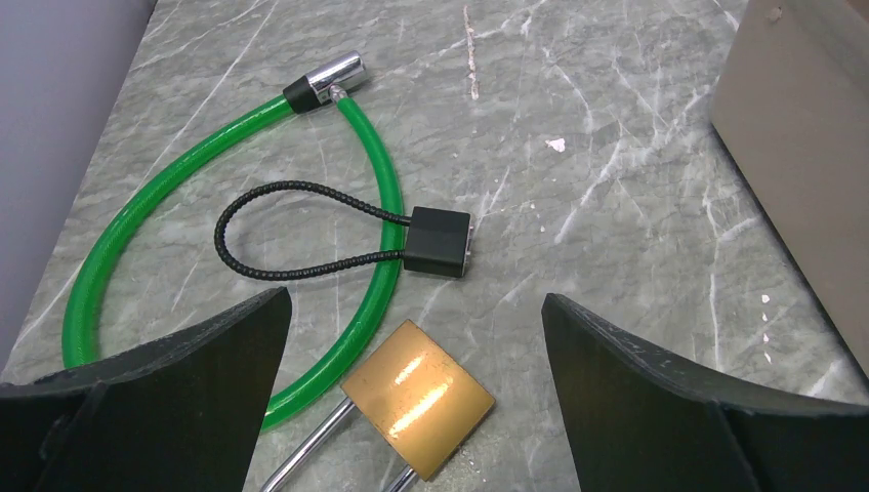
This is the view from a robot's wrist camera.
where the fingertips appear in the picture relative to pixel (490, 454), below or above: above
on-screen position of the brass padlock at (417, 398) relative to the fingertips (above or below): below
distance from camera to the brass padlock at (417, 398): 0.194 metres
